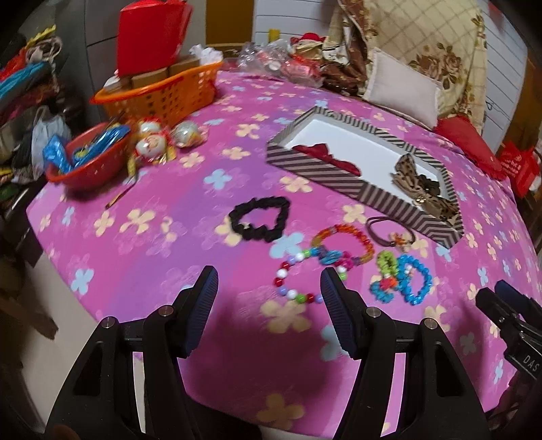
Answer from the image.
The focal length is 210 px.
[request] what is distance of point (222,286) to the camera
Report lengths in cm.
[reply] About 19 centimetres
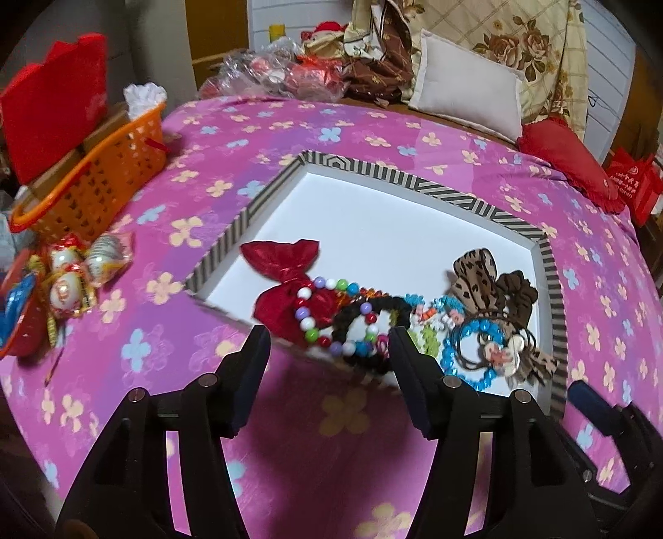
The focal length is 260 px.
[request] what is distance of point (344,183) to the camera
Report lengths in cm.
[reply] About 31 centimetres
